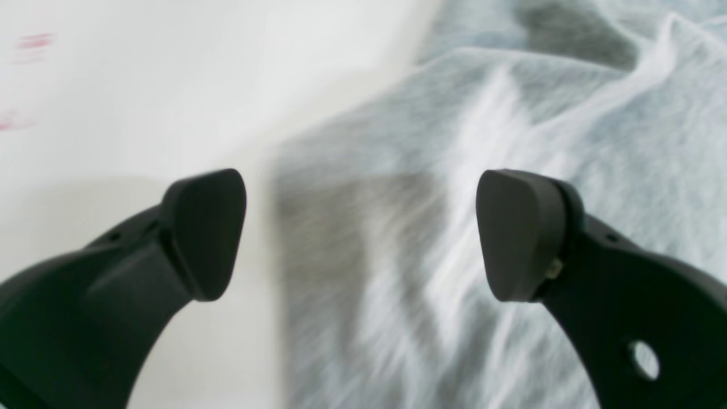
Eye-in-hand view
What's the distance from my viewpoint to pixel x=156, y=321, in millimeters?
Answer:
~70 mm.
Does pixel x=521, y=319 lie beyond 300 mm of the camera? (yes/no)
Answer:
No.
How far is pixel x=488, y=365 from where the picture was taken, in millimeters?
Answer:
~151 mm.
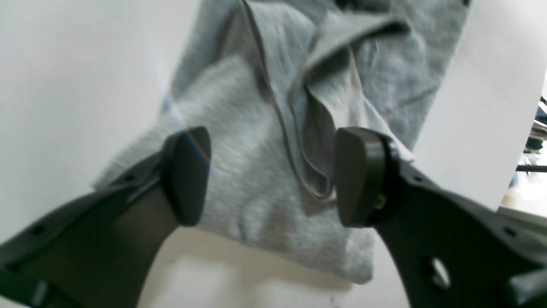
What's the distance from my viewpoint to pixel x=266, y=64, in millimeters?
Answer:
~159 mm.
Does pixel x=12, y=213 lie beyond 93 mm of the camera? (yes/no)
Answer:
Yes.
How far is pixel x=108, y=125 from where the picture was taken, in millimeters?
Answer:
~187 mm.
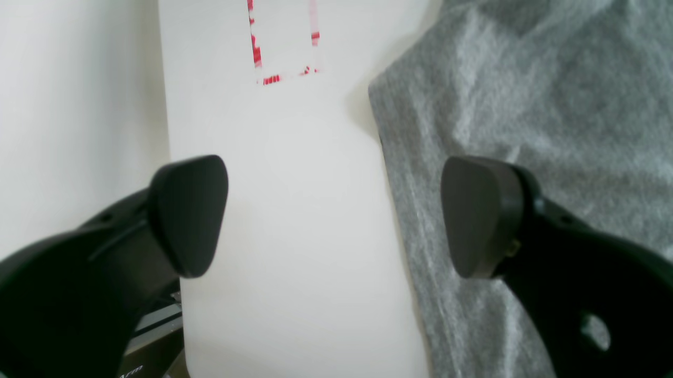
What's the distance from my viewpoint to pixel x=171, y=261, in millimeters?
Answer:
~80 mm.
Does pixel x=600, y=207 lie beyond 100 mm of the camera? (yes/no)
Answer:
Yes.
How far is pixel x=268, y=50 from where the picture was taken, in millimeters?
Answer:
~323 mm.
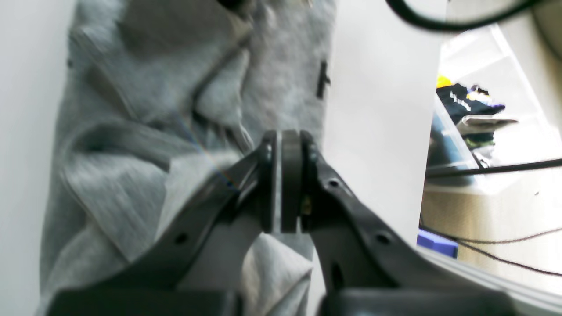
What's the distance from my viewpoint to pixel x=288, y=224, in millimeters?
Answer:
~104 mm.
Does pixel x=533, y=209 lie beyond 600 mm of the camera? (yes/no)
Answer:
Yes.
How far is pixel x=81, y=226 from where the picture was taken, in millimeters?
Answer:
~182 mm.
